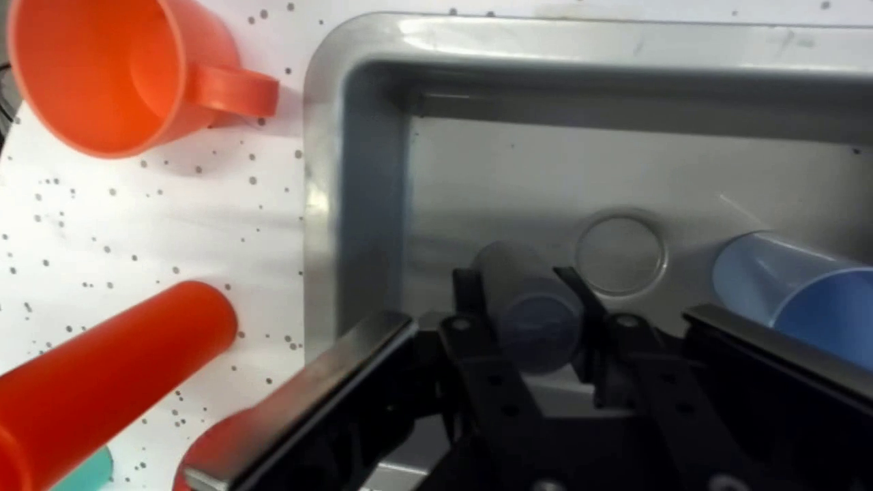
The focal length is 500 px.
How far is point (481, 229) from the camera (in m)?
0.237
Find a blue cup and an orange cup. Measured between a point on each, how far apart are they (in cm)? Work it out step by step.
Blue cup: pixel (789, 285), depth: about 16.3 cm
Orange cup: pixel (83, 389), depth: about 15.3 cm
Offset in the image plane: about 22.4 cm
Depth offset = 16.3 - 15.3 = 1.0 cm
Total distance = sqrt(offset in the image plane^2 + depth offset^2) = sqrt(22.4^2 + 1.0^2) = 22.4 cm
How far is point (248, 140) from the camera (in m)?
0.188
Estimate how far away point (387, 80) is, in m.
0.192
